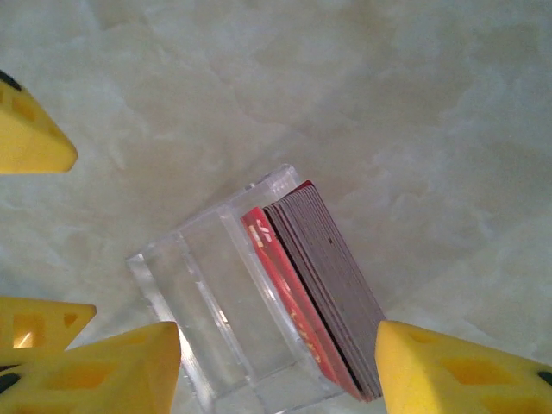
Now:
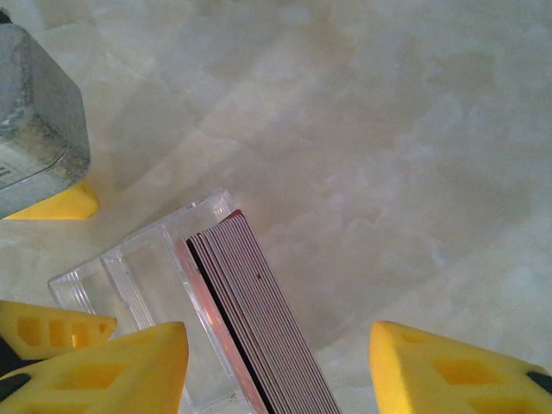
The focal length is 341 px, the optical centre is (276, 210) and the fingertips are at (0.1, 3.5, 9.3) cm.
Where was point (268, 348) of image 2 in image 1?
[343, 307]
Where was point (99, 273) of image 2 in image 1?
[162, 255]
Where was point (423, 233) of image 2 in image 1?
[470, 205]
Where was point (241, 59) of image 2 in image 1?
[285, 46]
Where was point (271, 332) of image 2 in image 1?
[344, 292]
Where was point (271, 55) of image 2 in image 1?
[314, 41]
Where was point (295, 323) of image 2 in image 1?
[366, 284]
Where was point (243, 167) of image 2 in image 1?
[292, 150]
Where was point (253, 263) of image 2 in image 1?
[324, 229]
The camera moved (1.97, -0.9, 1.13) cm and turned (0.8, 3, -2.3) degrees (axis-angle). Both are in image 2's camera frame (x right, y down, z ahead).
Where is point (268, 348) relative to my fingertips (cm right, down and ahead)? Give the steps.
In image 1: (343, 307)
Lens distortion: small
Corrected for the turn = (343, 307) rotated by (-0.8, -3, 2.3) degrees = (321, 314)
Shift in x = 321 - 268 = 53 px
Pixels from centre = 321 - 276 = 45 px
Depth = (focal length * move right - pixels from centre * move ahead) / shift = (341 * 1.97 - 45 * 1.13) / 53 = (671.77 - 50.85) / 53 = 620.92 / 53 = 11.7 cm
Right of the camera = (x - centre x) * depth / focal length = (268 - 276) * 11.7 / 341 = -0.3 cm
Down from the camera = (y - centre y) * depth / focal length = (348 - 210) * 11.7 / 341 = 4.7 cm
From the fingertips = (right, down, depth) - fingertips = (-0.3, 4.7, 11.7) - (0.1, 3.5, 9.3) = (-0.4, 1.2, 2.4) cm
Between the fingers? no
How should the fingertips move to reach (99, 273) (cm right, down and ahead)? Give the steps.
In image 1: (162, 255)
Lens distortion: small
Corrected for the turn = (162, 255) rotated by (-0.8, -3, 2.3) degrees = (140, 256)
Shift in x = 140 - 99 = 41 px
Pixels from centre = 140 - 276 = -136 px
Depth = (focal length * move right - pixels from centre * move ahead) / shift = (341 * 1.97 - (-136) * 1.13) / 41 = (671.77 - (-153.68)) / 41 = 825.45 / 41 = 20.1 cm
Right of the camera = (x - centre x) * depth / focal length = (99 - 276) * 20.1 / 341 = -10.4 cm
Down from the camera = (y - centre y) * depth / focal length = (273 - 210) * 20.1 / 341 = 3.7 cm
From the fingertips = (right, down, depth) - fingertips = (-10.4, 3.7, 20.1) - (0.1, 3.5, 9.3) = (-10.5, 0.2, 10.8) cm
Between the fingers? no
